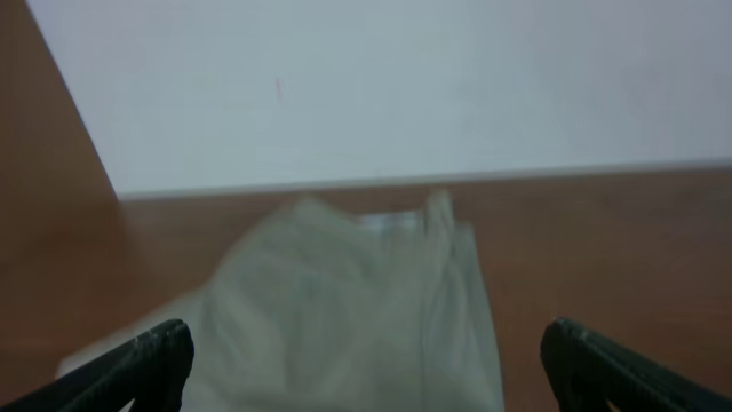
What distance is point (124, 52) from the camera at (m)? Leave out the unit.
0.569
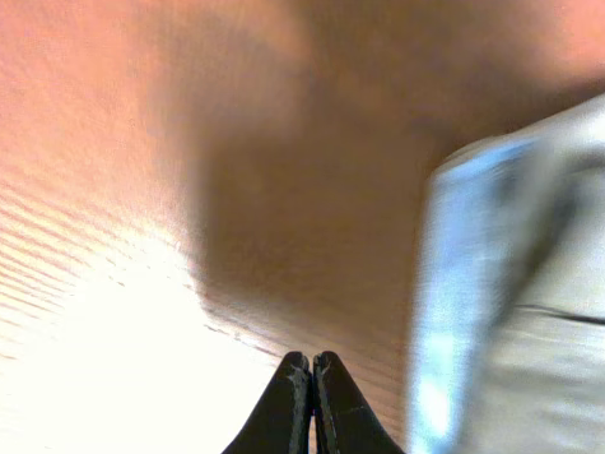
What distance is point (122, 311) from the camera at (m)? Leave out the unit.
0.137
